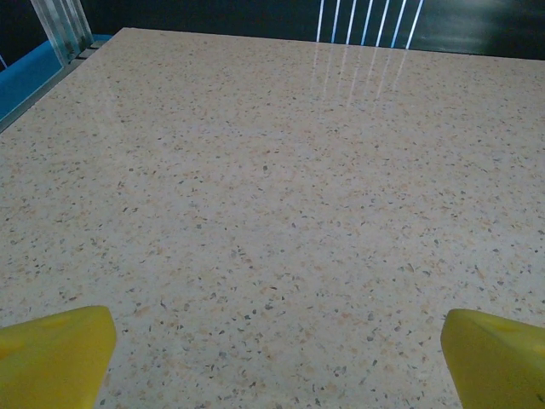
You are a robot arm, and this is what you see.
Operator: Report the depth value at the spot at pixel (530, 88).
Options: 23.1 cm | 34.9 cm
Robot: 34.9 cm
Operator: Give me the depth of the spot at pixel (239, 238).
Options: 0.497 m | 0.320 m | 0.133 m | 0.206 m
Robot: 0.206 m
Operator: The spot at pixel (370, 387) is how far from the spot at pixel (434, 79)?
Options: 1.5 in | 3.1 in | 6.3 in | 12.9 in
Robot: 12.9 in
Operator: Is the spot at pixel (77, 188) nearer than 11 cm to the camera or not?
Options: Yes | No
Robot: No
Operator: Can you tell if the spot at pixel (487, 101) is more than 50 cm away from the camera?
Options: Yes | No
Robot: No
